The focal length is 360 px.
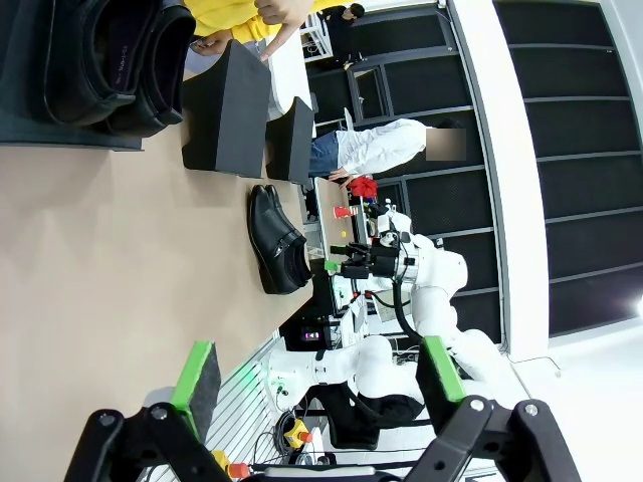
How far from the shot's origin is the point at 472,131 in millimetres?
4461

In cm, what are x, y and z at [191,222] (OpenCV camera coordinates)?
(-22.4, -4.2, 60.4)

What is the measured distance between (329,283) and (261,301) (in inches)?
52.07

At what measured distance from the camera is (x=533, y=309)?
409.5 centimetres

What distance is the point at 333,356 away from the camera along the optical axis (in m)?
1.08

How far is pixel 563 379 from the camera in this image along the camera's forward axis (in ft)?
10.86

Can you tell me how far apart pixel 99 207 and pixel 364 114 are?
16.126ft

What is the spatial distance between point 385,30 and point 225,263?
198.91 inches

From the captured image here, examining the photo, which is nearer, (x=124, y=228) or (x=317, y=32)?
(x=124, y=228)

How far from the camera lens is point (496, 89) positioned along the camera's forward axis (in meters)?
3.93

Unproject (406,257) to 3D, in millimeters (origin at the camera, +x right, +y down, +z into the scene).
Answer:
(197, 25, 823)

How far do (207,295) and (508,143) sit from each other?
14.504 feet

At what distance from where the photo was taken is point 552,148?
3.88 m

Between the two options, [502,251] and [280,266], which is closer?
[280,266]

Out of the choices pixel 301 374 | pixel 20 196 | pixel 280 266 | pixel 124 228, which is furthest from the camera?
pixel 301 374

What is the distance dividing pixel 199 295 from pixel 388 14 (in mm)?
5202

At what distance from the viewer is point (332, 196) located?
2447 millimetres

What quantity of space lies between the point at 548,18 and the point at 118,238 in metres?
5.53

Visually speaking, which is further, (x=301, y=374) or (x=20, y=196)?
(x=301, y=374)

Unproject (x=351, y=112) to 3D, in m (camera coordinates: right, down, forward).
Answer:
(0.433, -1.903, 4.949)

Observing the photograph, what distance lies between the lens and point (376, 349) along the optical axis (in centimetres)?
108.5

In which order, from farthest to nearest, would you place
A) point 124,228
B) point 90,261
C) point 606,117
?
point 606,117 > point 124,228 > point 90,261

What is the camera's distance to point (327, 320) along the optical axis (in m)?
2.37
